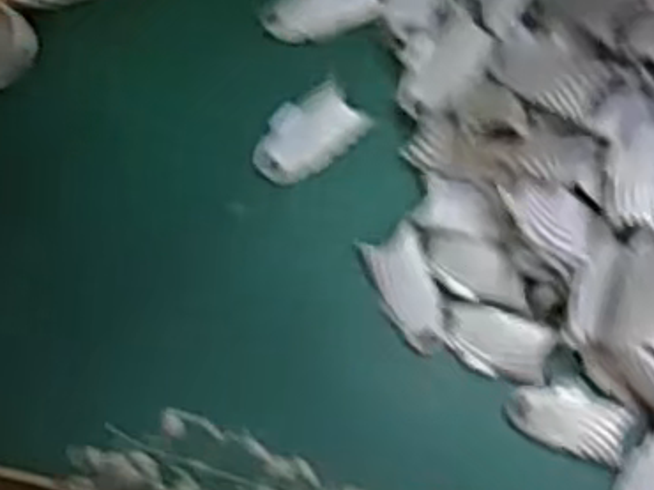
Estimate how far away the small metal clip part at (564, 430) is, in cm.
27.7
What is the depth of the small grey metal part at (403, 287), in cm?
28.1
